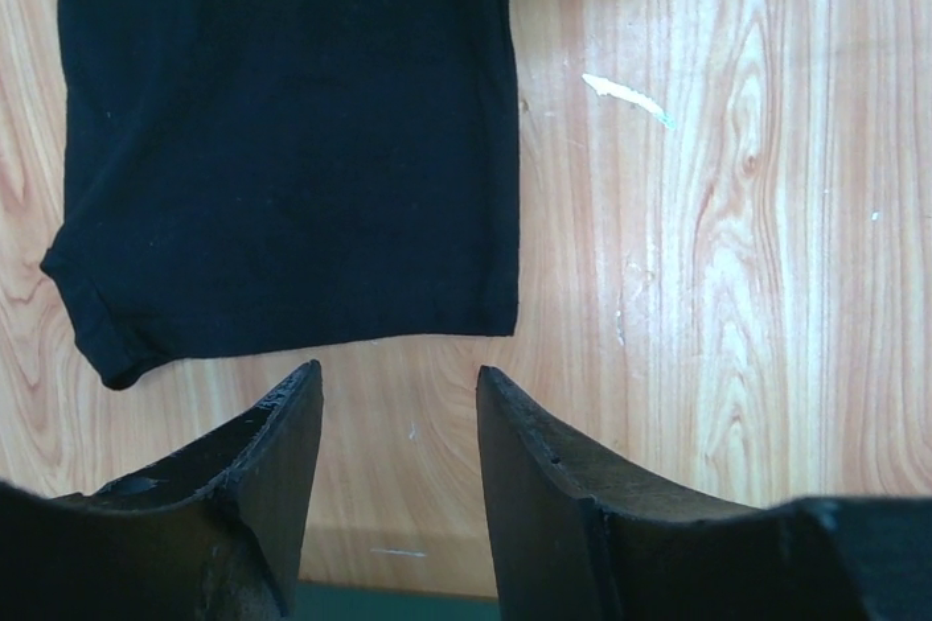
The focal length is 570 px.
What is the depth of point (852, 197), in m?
0.182
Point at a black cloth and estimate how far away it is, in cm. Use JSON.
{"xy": [290, 175], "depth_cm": 21.2}
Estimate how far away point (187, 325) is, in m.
0.230
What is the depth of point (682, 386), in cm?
20.4
